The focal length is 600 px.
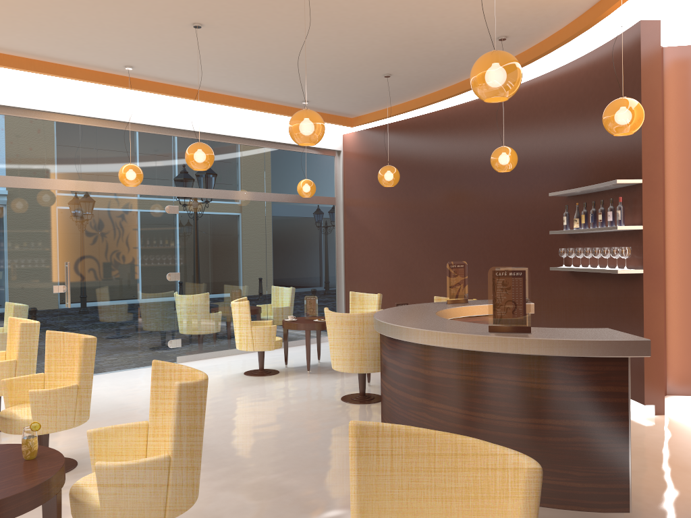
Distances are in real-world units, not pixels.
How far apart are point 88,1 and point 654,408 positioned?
662cm

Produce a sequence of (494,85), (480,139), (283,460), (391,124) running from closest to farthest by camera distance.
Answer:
(494,85) < (283,460) < (480,139) < (391,124)

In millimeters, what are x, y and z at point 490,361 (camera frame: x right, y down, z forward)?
(895, 630, 3685)

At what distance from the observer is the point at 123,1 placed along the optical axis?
5581mm

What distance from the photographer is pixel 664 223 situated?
651 cm

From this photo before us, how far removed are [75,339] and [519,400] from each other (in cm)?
351

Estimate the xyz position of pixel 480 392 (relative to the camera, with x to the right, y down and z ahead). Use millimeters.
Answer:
(842, 834, 3726)

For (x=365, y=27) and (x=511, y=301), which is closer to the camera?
(x=511, y=301)

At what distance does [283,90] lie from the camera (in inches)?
343

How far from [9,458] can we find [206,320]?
21.3 ft

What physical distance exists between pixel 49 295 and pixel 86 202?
132 centimetres

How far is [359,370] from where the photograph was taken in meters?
6.28

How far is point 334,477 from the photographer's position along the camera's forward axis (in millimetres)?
4302

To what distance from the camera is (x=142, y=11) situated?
5836mm

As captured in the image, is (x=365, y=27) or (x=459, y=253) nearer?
(x=365, y=27)

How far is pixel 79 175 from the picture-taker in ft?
26.4

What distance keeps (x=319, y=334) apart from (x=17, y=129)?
4.82 metres

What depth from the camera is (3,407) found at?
647 centimetres

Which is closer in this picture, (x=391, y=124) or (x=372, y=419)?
(x=372, y=419)

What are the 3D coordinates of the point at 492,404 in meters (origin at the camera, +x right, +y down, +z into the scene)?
(0.91, 0.89, 3.68)

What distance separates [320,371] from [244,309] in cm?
137

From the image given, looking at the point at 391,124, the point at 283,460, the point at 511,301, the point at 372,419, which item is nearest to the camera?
the point at 511,301

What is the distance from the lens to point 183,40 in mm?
6622
